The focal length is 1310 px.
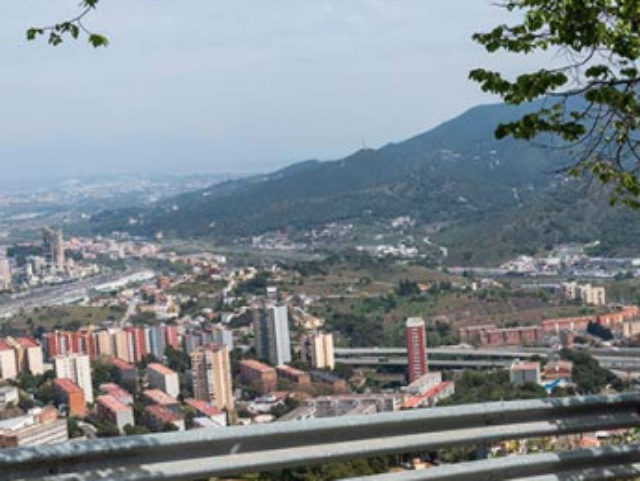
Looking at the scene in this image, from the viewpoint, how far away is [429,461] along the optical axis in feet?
38.3

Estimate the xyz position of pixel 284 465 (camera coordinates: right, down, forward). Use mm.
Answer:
(-222, 1481, 8776)

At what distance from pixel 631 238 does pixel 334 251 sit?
2150cm

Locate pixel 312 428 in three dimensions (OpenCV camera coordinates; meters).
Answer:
(-0.04, 1.26, 8.93)

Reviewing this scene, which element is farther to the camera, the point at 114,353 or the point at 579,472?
the point at 114,353

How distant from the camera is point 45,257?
75303mm

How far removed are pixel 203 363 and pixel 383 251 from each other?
4880 cm

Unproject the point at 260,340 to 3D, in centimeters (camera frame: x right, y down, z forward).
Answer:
(-162, 286, 3805)

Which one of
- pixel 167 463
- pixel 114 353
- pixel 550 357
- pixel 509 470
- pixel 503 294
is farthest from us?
pixel 503 294

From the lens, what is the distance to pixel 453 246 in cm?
7941

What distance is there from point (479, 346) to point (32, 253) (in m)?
40.9

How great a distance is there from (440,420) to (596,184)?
2998 mm

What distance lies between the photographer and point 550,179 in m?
12.2

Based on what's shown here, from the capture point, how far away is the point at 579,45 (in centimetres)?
1080

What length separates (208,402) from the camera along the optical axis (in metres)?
26.9

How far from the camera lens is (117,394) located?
27.1 m

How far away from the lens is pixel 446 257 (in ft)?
250

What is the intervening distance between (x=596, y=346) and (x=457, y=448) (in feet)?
84.1

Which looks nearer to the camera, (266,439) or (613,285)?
(266,439)

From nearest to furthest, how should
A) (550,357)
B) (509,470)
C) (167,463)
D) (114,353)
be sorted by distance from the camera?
(167,463), (509,470), (550,357), (114,353)

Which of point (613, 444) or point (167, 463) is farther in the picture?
point (613, 444)

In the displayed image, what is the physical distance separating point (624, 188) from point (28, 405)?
16.8 metres

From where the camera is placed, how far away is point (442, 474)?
990cm
